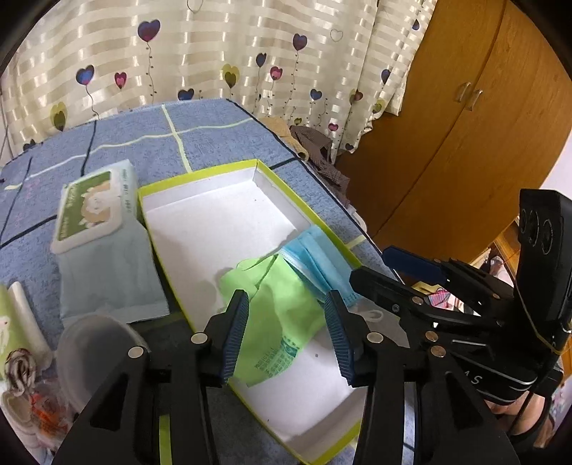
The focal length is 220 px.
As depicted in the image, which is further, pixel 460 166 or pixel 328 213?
pixel 460 166

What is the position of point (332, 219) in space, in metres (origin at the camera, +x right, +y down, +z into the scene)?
(0.061, -0.026, 0.274)

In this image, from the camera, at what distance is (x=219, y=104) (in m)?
0.427

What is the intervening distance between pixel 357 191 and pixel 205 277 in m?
0.972

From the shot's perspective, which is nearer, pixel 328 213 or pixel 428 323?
pixel 428 323

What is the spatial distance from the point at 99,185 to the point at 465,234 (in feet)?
3.289

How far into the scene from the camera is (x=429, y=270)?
0.148 m

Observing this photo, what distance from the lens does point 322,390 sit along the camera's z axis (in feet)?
0.490

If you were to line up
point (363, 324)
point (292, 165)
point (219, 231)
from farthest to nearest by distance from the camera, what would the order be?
1. point (292, 165)
2. point (219, 231)
3. point (363, 324)

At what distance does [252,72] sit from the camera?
18.75 inches

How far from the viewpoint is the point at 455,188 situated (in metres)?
0.629

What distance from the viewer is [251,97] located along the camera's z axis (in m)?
0.556

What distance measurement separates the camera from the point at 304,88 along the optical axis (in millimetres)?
669

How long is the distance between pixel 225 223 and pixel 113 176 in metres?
0.128

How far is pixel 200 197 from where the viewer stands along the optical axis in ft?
0.779

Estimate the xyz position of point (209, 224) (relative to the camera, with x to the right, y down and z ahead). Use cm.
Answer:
(-7.8, -1.6, 22.2)

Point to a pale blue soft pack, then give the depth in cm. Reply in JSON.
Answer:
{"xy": [107, 275], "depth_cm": 10.7}

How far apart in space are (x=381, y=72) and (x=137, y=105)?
802 mm
